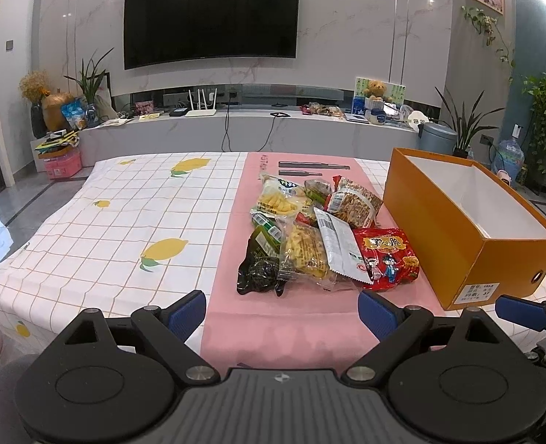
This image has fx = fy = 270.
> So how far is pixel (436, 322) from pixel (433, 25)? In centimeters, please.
approx. 219.3 cm
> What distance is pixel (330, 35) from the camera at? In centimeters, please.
approx. 145.8 cm
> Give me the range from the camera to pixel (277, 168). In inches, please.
approx. 24.3 in
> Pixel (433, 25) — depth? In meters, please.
approx. 1.331 m
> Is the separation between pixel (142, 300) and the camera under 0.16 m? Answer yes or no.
no
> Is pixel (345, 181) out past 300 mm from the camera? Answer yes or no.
yes
